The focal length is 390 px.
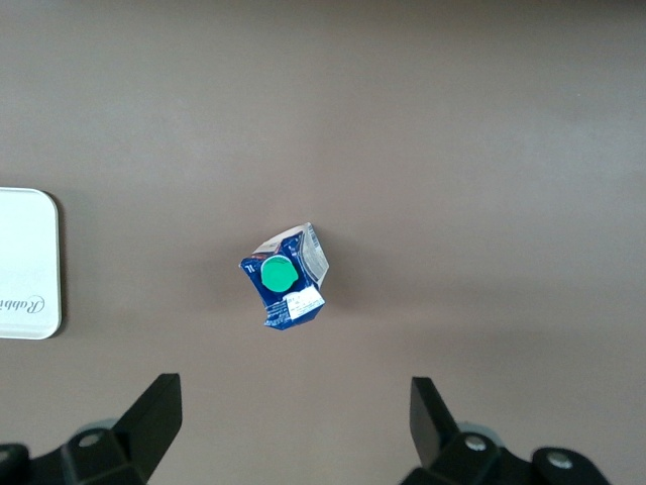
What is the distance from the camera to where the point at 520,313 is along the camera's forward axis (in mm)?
569

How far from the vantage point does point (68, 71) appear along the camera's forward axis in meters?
0.54

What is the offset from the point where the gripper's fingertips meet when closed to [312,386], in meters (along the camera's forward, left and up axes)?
(0.424, 0.009, -0.155)

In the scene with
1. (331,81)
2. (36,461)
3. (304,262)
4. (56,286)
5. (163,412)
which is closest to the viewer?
(36,461)

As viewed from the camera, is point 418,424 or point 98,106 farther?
point 98,106

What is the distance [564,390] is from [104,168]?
751 millimetres

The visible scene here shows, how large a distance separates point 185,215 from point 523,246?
486 mm

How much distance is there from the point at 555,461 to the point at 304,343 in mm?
501

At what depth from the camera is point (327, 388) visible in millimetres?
588

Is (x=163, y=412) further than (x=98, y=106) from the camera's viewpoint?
No

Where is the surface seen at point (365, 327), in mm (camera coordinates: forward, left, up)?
(575, -59, -123)

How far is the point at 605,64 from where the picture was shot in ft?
1.72

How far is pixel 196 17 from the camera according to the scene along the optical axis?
52.5 cm

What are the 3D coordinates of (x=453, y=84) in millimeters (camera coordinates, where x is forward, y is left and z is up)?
(531, -175, 218)

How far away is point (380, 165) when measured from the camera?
1.791 feet

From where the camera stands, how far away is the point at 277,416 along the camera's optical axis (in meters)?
0.59

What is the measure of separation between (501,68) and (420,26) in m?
0.12

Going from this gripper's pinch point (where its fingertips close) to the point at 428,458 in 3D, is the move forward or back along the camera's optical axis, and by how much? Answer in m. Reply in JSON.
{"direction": "back", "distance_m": 0.039}

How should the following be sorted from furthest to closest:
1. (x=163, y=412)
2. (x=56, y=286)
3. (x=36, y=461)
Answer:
(x=56, y=286), (x=163, y=412), (x=36, y=461)

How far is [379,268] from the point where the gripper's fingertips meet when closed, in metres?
0.41

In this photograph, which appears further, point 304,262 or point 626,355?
point 626,355

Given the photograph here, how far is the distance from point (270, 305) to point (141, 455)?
28.2 centimetres

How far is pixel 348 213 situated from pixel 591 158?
0.35 metres

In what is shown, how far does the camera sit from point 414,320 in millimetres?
572

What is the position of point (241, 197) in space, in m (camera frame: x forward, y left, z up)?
(0.554, 0.119, 0.066)

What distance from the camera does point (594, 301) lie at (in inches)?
22.25

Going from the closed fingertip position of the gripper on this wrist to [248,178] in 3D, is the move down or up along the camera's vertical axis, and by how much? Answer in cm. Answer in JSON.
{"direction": "up", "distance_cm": 15.2}
